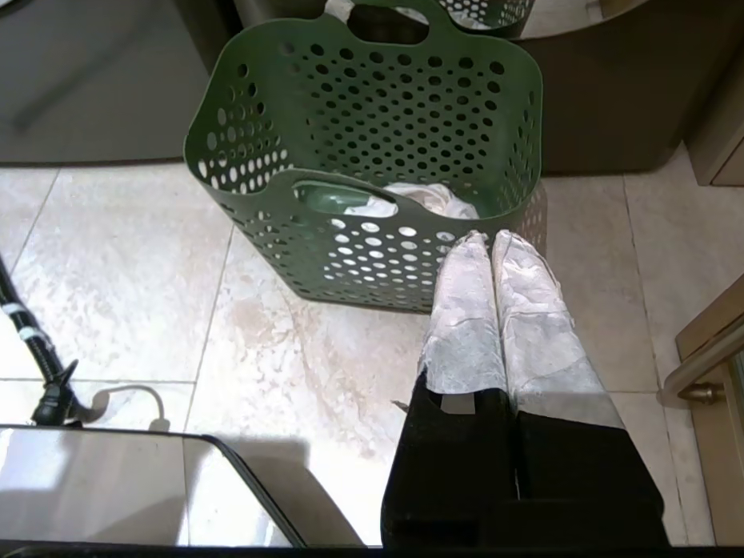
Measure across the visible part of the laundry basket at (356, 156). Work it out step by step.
True size ≈ 39.0 cm
Endpoints: (242, 231), (522, 50)
Size in pixels = √((522 − 242)² + (231 − 50)²) = 333 px
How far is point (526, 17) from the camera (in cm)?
59.8
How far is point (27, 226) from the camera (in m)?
0.840
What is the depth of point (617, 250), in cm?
83.4
